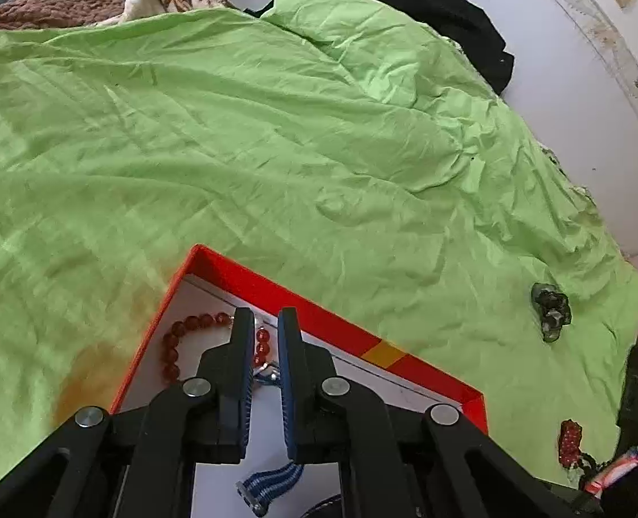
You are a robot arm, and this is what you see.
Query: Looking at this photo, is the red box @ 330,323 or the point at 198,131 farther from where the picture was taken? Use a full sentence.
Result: Between the red box @ 330,323 and the point at 198,131, the more distant from the lens is the point at 198,131.
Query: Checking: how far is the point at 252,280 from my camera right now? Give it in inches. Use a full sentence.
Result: The z-distance from the camera to the point at 252,280 is 7.1 in.
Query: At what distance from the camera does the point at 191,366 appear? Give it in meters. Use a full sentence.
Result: The point at 191,366 lies at roughly 0.155 m from the camera.
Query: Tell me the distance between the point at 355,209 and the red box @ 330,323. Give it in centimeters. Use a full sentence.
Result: The Euclidean distance from the point at 355,209 to the red box @ 330,323 measures 15.3 cm.
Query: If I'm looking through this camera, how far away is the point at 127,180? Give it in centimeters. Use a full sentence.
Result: The depth of the point at 127,180 is 17.3 cm.
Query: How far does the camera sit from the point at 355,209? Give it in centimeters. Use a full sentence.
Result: From the lens, the point at 355,209 is about 32.7 cm away.
